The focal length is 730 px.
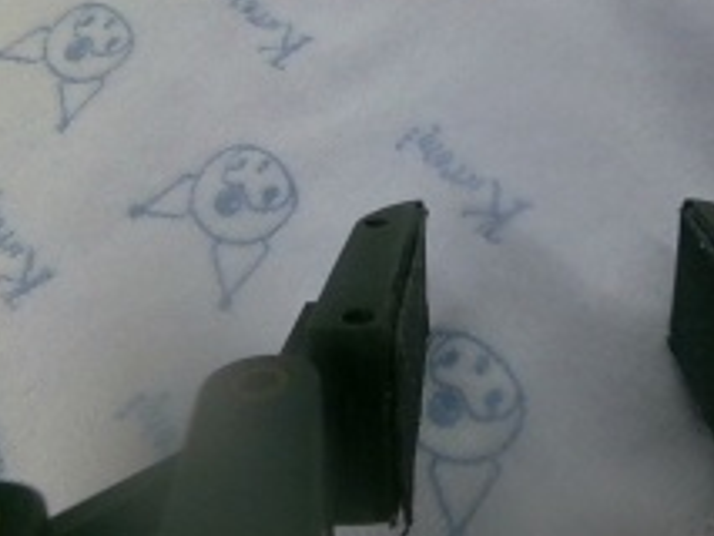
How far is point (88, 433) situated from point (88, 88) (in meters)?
0.07

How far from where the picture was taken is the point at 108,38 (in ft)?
0.50

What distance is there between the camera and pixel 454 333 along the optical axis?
9.8 centimetres

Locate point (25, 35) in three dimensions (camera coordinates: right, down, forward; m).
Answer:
(-0.066, -0.048, 0.158)

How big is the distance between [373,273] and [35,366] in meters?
0.06

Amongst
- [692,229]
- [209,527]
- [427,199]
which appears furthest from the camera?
[427,199]

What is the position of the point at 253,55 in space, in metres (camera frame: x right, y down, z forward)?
(-0.018, -0.039, 0.137)

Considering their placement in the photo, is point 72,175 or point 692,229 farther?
point 72,175

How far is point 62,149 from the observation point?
137 mm

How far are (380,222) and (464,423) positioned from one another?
0.091 ft

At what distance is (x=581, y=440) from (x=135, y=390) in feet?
0.20

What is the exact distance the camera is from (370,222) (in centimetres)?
9.3

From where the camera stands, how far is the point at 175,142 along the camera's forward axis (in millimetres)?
130

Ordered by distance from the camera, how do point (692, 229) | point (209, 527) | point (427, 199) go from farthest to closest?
1. point (427, 199)
2. point (692, 229)
3. point (209, 527)

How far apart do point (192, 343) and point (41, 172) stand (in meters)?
0.05

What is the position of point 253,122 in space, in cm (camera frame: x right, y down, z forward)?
(-1.7, -2.5, 12.7)

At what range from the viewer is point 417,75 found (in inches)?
4.86

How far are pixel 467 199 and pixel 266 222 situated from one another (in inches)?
1.22

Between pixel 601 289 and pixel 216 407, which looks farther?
pixel 601 289

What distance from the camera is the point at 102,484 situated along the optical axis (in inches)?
4.07

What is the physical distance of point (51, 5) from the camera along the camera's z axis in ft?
0.53

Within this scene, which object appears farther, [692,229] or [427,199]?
[427,199]

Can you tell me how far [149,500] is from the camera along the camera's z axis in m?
0.07
